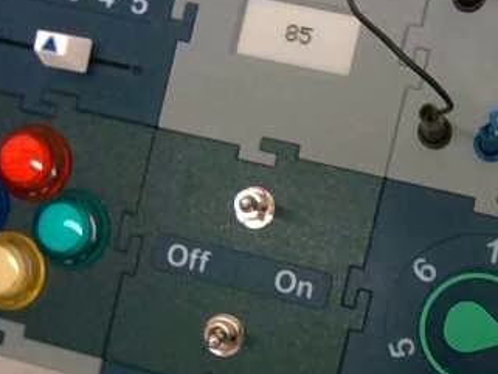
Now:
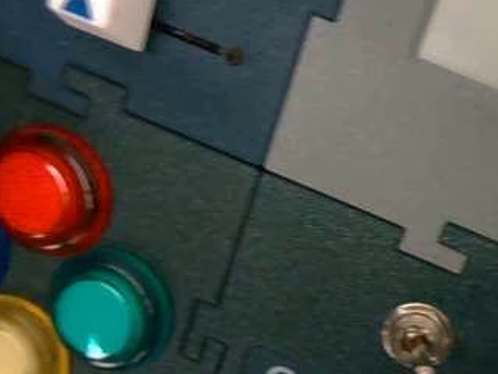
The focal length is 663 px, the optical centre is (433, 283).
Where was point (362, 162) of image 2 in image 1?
[211, 113]
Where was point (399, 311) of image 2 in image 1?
[242, 194]
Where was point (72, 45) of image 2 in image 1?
[46, 78]
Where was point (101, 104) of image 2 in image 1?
[64, 108]
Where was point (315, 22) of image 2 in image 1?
[179, 44]
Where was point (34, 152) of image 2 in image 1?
[25, 135]
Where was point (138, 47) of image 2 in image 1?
[83, 70]
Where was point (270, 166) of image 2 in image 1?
[161, 125]
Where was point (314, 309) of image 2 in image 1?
[193, 204]
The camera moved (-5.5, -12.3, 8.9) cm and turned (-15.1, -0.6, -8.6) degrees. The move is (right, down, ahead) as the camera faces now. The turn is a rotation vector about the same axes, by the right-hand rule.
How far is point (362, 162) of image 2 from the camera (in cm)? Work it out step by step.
Same point in image 1: (211, 113)
Lens distortion: small
Corrected for the turn = (211, 113) rotated by (15.1, 0.6, 8.6) degrees = (238, -127)
Parallax in y = -127 - 162 = -289 px
Pixels from centre = -127 - 283 = -410 px
Depth = (focal length * move down - pixels from centre * move ahead) / parallax = (663 * (-12.3) - (-410) * 8.9) / (-289) = (-8154.9 - (-3649)) / (-289) = -4505.9 / (-289) = 15.6 cm
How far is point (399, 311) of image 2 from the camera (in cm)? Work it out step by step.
Same point in image 1: (242, 194)
Lens distortion: small
Corrected for the turn = (242, 194) rotated by (15.1, 0.6, 8.6) degrees = (265, -24)
Parallax in y = -24 - 311 = -335 px
Pixels from centre = -24 - 283 = -307 px
Depth = (focal length * move down - pixels from centre * move ahead) / parallax = (663 * (-12.3) - (-307) * 8.9) / (-335) = (-8154.9 - (-2732.3)) / (-335) = -5422.6 / (-335) = 16.2 cm
